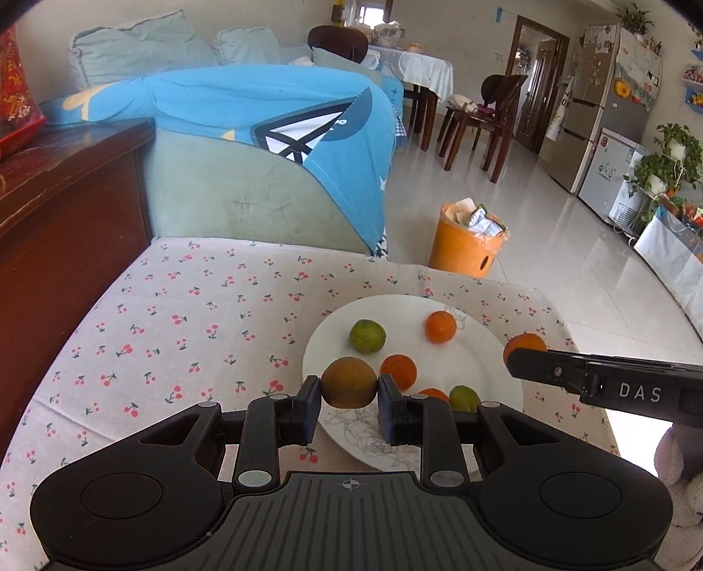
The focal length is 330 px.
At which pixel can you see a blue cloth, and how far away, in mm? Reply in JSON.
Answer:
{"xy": [273, 119], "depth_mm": 311}

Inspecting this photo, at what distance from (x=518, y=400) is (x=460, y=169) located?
218.6 centimetres

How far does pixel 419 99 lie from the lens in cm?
228.3

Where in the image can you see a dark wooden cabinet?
[66, 211]

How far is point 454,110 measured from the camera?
183.4 cm

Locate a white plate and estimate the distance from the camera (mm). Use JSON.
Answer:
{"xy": [483, 378], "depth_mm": 297}

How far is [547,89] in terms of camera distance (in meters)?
3.296

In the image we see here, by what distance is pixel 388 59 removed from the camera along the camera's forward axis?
6.012 ft

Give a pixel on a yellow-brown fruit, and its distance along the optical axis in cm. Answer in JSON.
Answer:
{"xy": [348, 382], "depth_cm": 14.1}

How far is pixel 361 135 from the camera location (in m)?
0.323

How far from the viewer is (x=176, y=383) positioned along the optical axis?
249 millimetres

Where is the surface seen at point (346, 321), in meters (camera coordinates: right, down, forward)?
(-0.007, 0.018, 0.326)

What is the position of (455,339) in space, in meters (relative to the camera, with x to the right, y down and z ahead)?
(0.108, 0.037, 0.332)

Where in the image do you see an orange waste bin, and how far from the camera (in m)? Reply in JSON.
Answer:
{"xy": [468, 240], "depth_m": 0.765}

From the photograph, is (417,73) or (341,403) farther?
(417,73)

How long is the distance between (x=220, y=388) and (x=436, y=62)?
97.83 inches

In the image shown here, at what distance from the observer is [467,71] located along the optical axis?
133.80 inches

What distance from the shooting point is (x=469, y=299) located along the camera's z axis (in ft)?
1.314

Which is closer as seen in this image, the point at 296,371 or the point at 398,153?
the point at 296,371

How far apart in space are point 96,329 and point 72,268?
7.3 cm

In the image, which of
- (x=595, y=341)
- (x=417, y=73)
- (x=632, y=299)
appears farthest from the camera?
(x=417, y=73)

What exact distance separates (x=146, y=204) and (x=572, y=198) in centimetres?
311.4

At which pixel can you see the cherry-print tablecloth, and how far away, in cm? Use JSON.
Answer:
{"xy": [198, 316], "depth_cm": 31.2}
